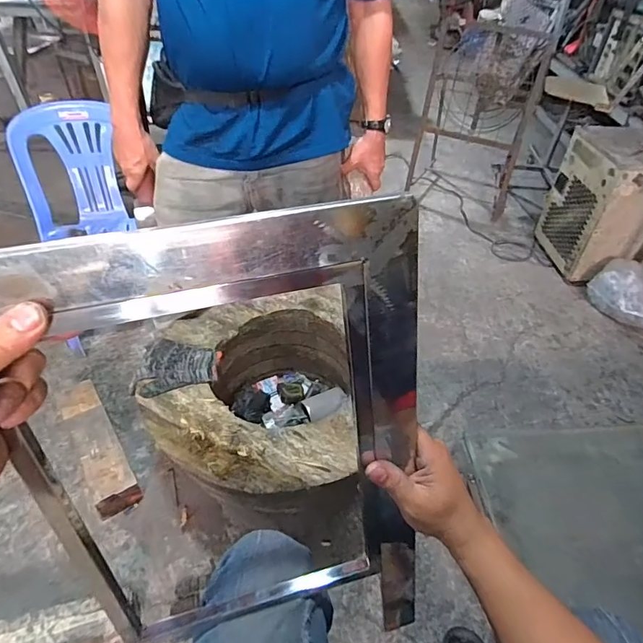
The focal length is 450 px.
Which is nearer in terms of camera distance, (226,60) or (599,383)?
(226,60)

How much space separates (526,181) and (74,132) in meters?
2.129

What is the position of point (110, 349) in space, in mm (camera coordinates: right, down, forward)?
(-652, 86, 1461)

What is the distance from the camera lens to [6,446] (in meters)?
0.305

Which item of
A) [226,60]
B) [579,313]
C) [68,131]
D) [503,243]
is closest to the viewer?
[226,60]

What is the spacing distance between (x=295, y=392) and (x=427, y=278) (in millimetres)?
841

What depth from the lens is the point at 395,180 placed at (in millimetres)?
2192

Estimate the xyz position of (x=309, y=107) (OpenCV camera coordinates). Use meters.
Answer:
(-0.019, -0.400, 0.836)

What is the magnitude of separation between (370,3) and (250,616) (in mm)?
992

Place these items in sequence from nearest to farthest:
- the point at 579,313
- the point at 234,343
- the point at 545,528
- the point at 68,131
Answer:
the point at 545,528, the point at 234,343, the point at 68,131, the point at 579,313

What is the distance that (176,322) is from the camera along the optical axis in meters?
1.038

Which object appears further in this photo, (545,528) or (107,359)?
(107,359)

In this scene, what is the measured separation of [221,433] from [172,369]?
17.9 centimetres

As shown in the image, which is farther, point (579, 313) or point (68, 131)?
point (579, 313)

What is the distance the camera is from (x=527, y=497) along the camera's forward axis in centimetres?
89.8

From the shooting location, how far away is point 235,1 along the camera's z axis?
679 mm

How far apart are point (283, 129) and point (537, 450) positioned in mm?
858

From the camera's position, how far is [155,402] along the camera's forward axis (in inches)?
33.26

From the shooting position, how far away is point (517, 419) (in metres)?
1.310

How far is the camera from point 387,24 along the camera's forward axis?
33.43 inches

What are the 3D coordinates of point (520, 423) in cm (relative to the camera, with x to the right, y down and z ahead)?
(59.0, 30.1, 129.8)

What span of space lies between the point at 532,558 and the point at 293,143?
0.908 m

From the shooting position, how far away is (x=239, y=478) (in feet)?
2.462
